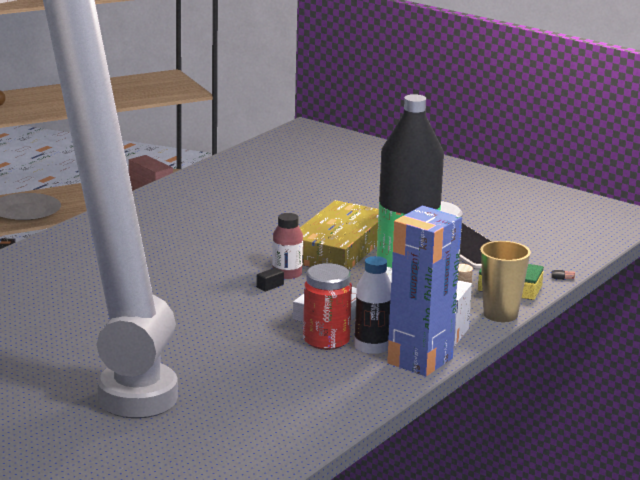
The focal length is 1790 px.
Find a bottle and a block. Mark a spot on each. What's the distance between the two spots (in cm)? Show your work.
Bottle: pixel (373, 307), depth ≈ 242.1 cm
Block: pixel (270, 279), depth ≈ 261.9 cm
Difference in the image plane ≈ 14.8 cm
Depth difference = 261.9 − 242.1 = 19.8 cm
Distance = √(difference in the image plane² + depth difference²) = √(14.8² + 19.8²) = 24.7 cm
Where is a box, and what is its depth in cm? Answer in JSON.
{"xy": [340, 235], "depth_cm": 271.4}
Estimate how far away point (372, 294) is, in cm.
241.3
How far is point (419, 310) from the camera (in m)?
2.361
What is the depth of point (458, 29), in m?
3.067
